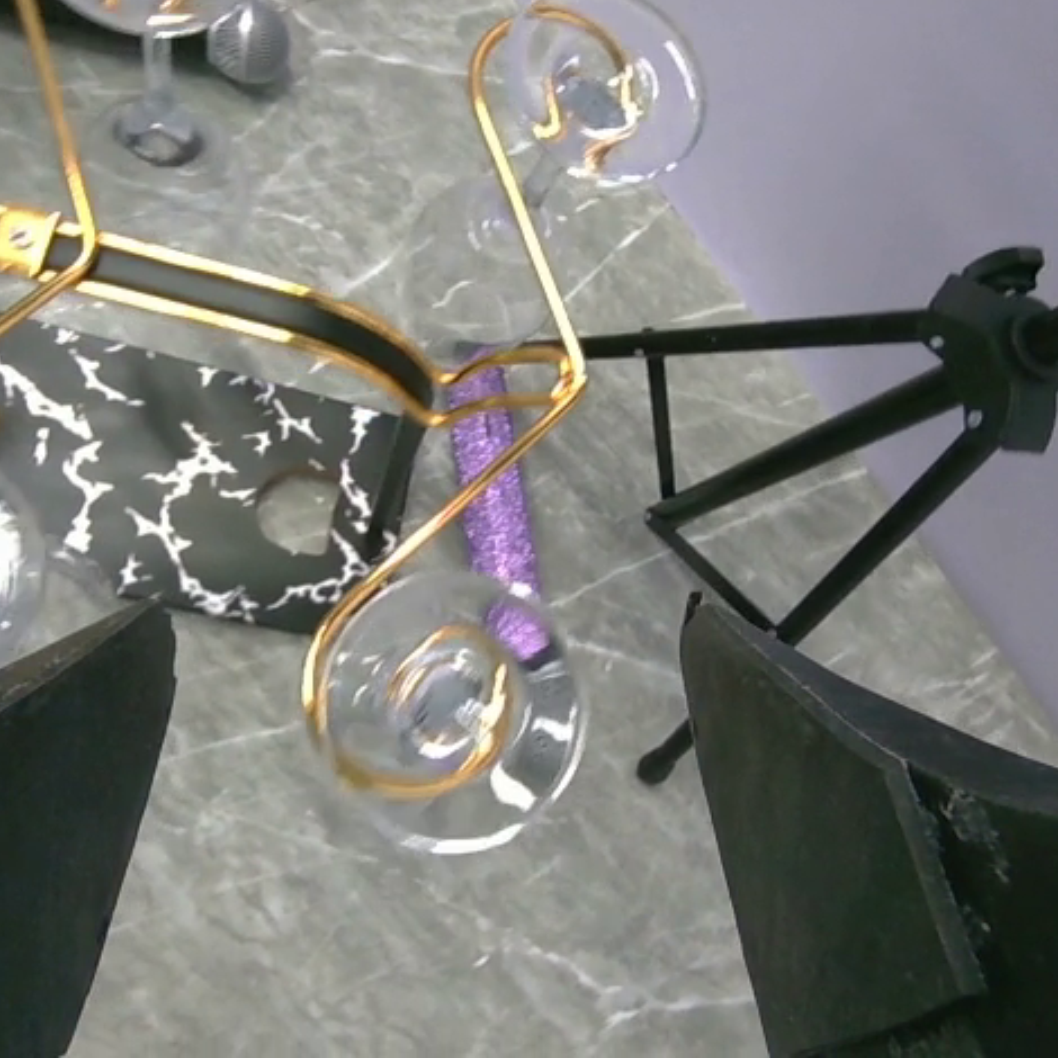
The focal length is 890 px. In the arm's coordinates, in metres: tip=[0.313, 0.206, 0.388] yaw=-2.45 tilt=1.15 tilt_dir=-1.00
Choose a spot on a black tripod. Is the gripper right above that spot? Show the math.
Black tripod: pixel (1005, 347)
Where the gripper would land: (353, 667)
Offset right in the image: about 0.223 m
Offset up in the image: about 0.116 m
Image right, in the arm's axes = (cos(yaw), sin(yaw)) = (cos(-2.45), sin(-2.45)) = (-0.770, -0.638)
Image up, in the arm's axes = (-sin(yaw), cos(yaw)) = (0.638, -0.770)
Move = offset right * image right + offset up * image up = 0.223 * (-0.770, -0.638) + 0.116 * (0.638, -0.770) = (-0.098, -0.232) m
Goal = tip + move = (0.313, 0.206) + (-0.098, -0.232) = (0.215, -0.026) m
Length of the move = sqrt((-0.098)^2 + (-0.232)^2) = 0.252 m
Lined up (within 0.02 m)? 0.252 >= 0.02, so no
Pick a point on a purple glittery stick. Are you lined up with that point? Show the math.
Purple glittery stick: pixel (498, 527)
Where the gripper would land: (353, 667)
Offset right in the image: about 0.118 m
Offset up in the image: about 0.106 m
Image right, in the arm's axes = (cos(yaw), sin(yaw)) = (cos(-2.45), sin(-2.45)) = (-0.770, -0.638)
Image up, in the arm's axes = (-sin(yaw), cos(yaw)) = (0.638, -0.770)
Move = offset right * image right + offset up * image up = 0.118 * (-0.770, -0.638) + 0.106 * (0.638, -0.770) = (-0.023, -0.157) m
Goal = tip + move = (0.313, 0.206) + (-0.023, -0.157) = (0.290, 0.049) m
Length of the move = sqrt((-0.023)^2 + (-0.157)^2) = 0.159 m
Lined up (within 0.02 m)? 0.159 >= 0.02, so no
